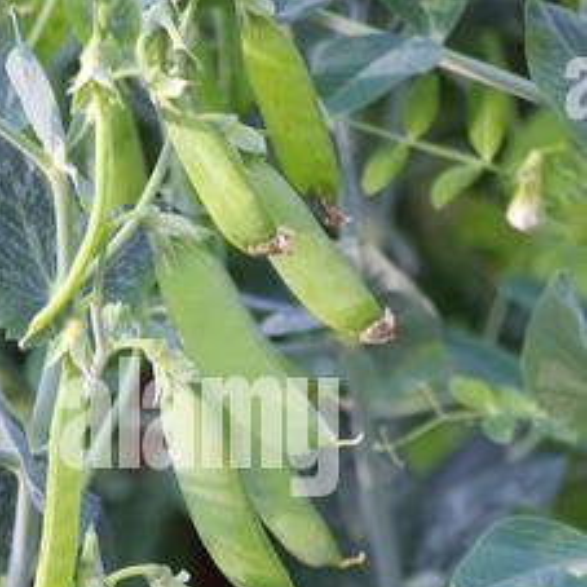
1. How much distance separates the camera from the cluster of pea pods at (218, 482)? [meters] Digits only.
0.661
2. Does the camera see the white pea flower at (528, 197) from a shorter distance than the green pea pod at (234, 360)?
no
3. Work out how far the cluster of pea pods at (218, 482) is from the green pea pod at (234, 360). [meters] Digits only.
0.026
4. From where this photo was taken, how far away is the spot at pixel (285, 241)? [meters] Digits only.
0.659
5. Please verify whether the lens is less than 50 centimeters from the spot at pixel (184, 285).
no
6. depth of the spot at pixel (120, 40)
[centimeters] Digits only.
67.2
